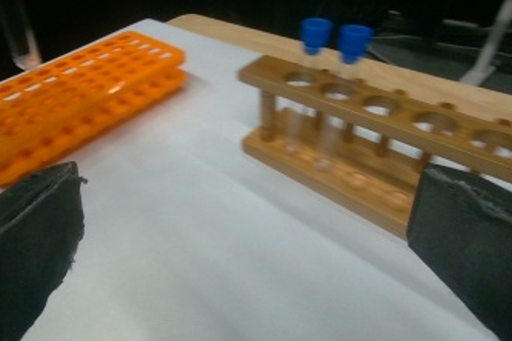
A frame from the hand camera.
Q1. Which of the two, the blue cap at (x=354, y=33) or the orange rack at (x=53, y=106), is physically smaller?
A1. the blue cap

Q2. Given that the blue cap at (x=354, y=33) won't move, must the orange rack at (x=53, y=106) go left or right to reach it?
A2. right

Q3. In the image, should the blue cap at (x=354, y=33) move up or down to reach the orange rack at (x=53, y=106)?
A3. down

